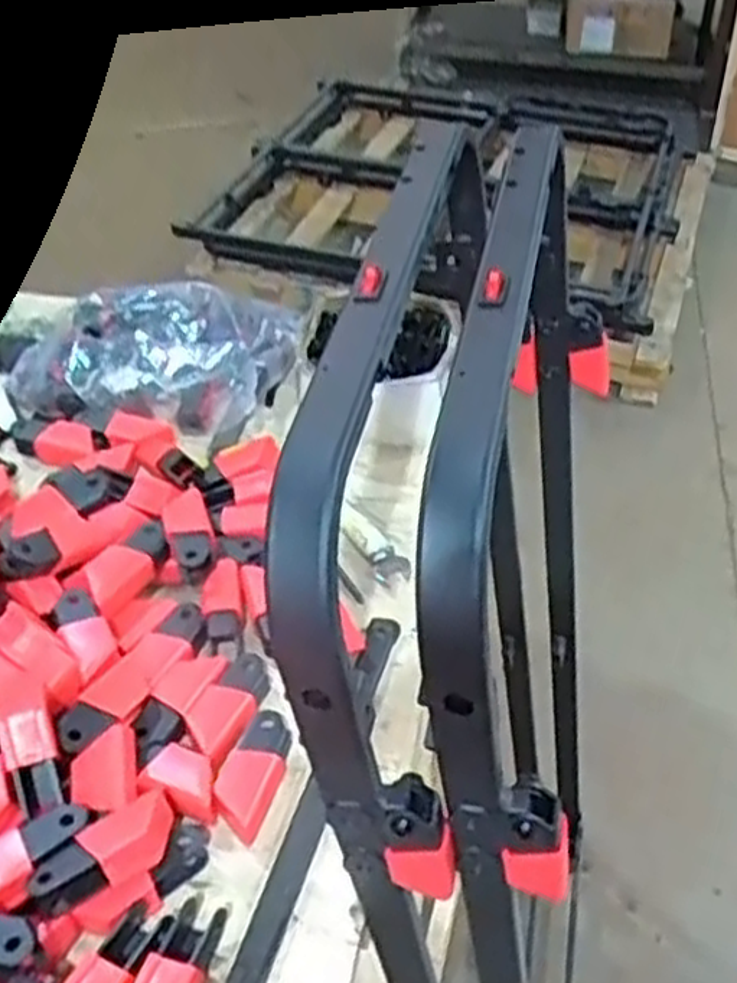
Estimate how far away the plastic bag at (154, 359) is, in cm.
104.4
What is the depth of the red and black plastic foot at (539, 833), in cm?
55.4
